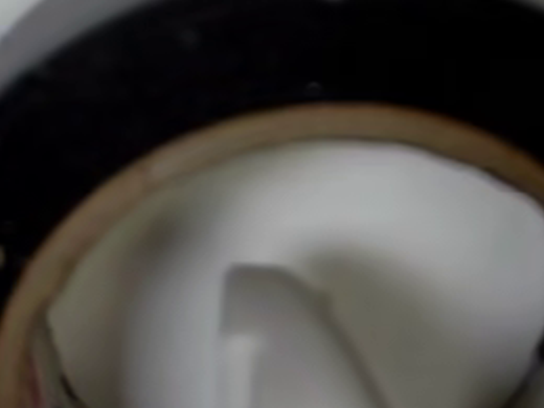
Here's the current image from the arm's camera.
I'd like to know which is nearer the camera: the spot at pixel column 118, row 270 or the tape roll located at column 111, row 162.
the tape roll located at column 111, row 162
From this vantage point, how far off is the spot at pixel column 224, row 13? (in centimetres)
roughly 7.3 centimetres
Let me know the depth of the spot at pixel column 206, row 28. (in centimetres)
roughly 7.3 centimetres
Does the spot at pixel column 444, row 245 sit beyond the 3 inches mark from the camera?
yep
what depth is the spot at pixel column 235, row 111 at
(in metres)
roughly 0.077 metres
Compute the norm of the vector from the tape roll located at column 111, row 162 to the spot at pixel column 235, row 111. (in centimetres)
roughly 2.0 centimetres
